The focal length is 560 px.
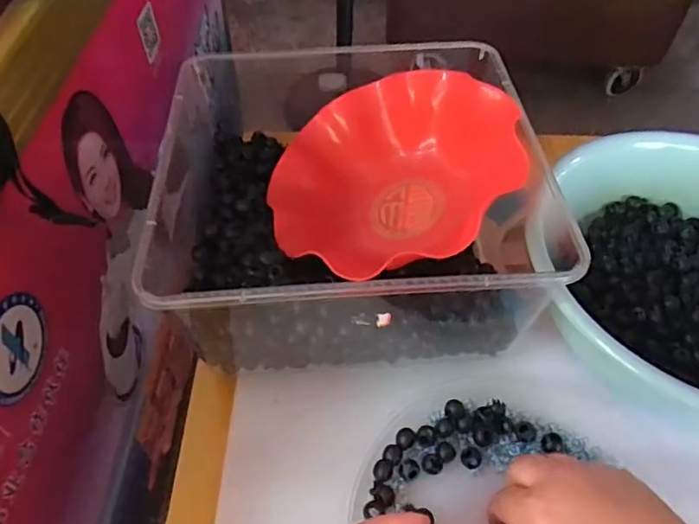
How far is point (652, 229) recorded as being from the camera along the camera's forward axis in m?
0.561

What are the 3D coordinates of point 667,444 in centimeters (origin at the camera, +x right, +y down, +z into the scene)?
(26.1, 15.0, 46.4)

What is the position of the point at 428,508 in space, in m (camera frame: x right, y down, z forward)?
(0.057, 0.179, 0.410)

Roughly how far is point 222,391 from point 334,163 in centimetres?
24.9

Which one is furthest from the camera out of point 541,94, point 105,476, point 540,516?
point 541,94

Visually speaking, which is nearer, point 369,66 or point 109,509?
point 109,509

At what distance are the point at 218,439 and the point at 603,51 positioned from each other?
5.507 ft

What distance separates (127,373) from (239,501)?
1.122 ft

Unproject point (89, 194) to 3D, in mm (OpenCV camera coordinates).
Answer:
(-268, -69, 583)

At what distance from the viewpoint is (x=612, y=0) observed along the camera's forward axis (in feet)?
5.108

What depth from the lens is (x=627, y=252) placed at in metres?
0.538

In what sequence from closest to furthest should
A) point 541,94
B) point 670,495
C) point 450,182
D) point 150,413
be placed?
point 670,495 < point 450,182 < point 150,413 < point 541,94

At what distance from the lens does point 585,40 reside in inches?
66.97

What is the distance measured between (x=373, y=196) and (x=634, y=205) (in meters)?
0.271

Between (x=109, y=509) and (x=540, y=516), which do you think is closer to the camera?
(x=540, y=516)

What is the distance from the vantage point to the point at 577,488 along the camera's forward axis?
33.3cm

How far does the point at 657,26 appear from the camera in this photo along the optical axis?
150.8cm

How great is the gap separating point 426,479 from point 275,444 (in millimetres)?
122

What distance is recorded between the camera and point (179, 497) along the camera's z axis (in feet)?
1.410

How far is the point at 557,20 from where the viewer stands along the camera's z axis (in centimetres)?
172.6

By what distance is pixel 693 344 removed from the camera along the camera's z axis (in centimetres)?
47.9

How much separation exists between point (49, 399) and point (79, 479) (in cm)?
11.8

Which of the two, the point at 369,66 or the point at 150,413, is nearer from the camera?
the point at 150,413
